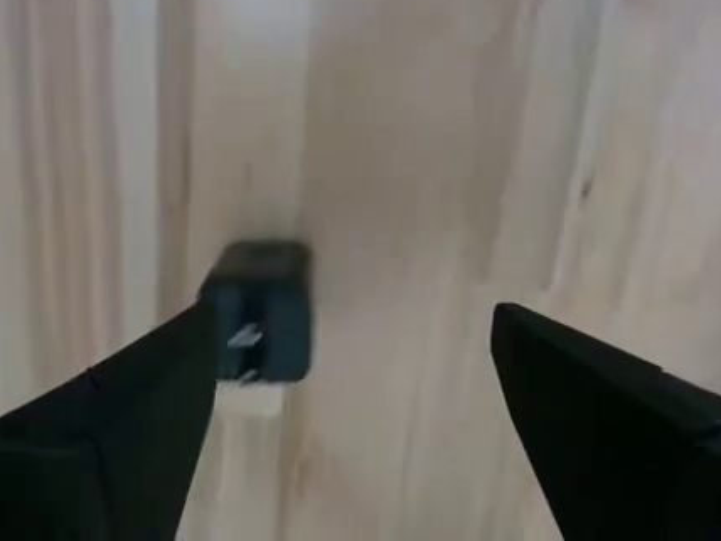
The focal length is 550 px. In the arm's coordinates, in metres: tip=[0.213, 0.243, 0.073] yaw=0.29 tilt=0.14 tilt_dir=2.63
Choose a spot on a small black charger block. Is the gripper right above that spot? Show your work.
Small black charger block: pixel (260, 334)
Where the gripper would land: (372, 232)
Offset right in the image ~ -0.031 m
Offset up in the image ~ -0.020 m
Image right, in the arm's axes = (cos(yaw), sin(yaw)) = (cos(0.29), sin(0.29)) = (0.958, 0.286)
Image up, in the arm's axes = (-sin(yaw), cos(yaw)) = (-0.286, 0.958)
Move = offset right * image right + offset up * image up = -0.031 * (0.958, 0.286) + (-0.020) * (-0.286, 0.958) = (-0.024, -0.028) m
New position = tip + move = (0.213, 0.243) + (-0.024, -0.028) = (0.189, 0.215) m
Distance to move = sqrt((-0.024)**2 + (-0.028)**2) = 0.037 m
Lined up (within 0.02 m)? 0.037 >= 0.02, so no
